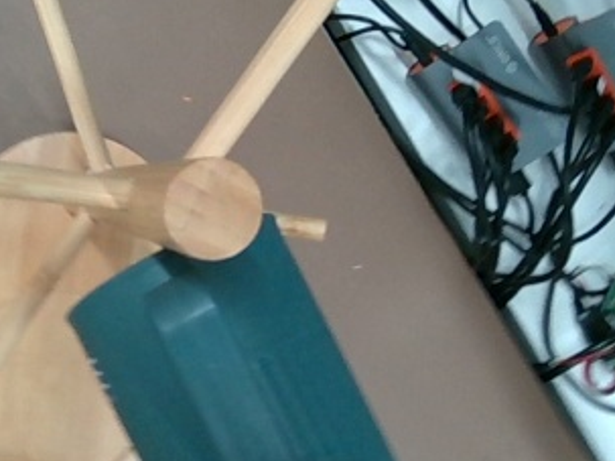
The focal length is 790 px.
Looking through the camera, point (289,273) is about 24.2 cm away.
Seen from the camera, point (569,31) lies at a depth of 54.5 cm.
From the viewpoint of this photo, point (29,370) is 43.5 cm away.
Out of point (98,240) and point (518,429), closest to the camera is point (98,240).
The distance between the lens and point (258,173) is 49.2 cm.
